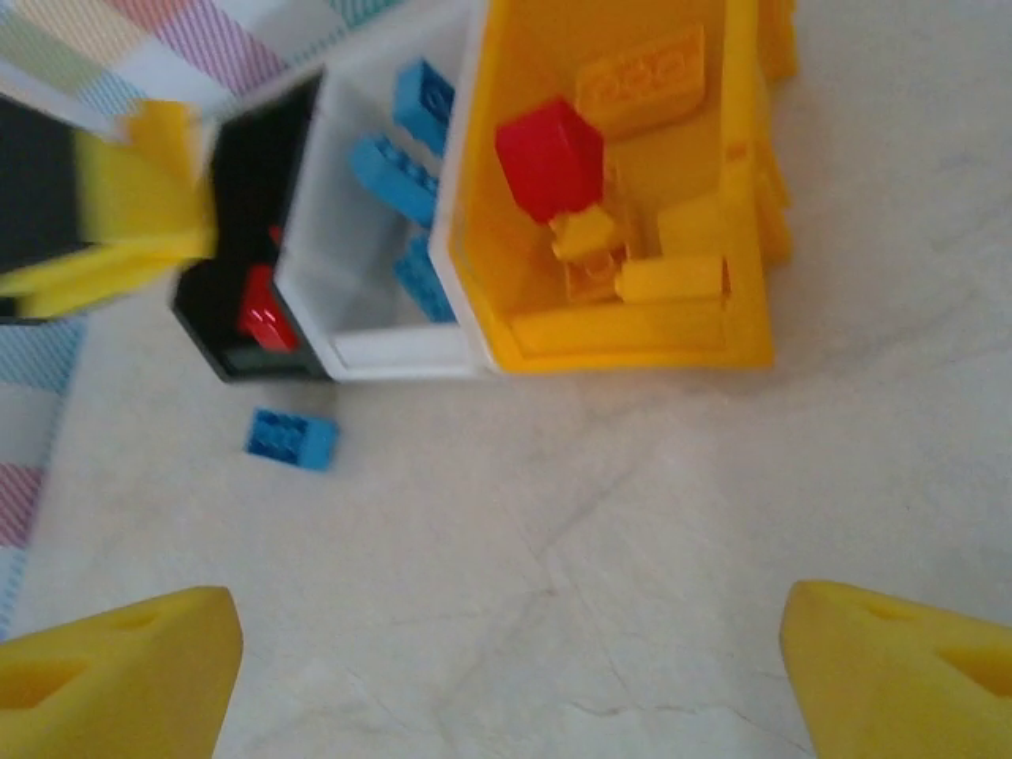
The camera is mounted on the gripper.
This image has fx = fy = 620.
Operator: Would moving the gripper rightward in the image take it from the blue brick near (290, 438) toward the red lego near (549, 151)?
Robot: yes
Operator: Which of the red lego near (549, 151) or the blue brick near (290, 438) does not have the other one to its right, from the camera's view?
Robot: the red lego
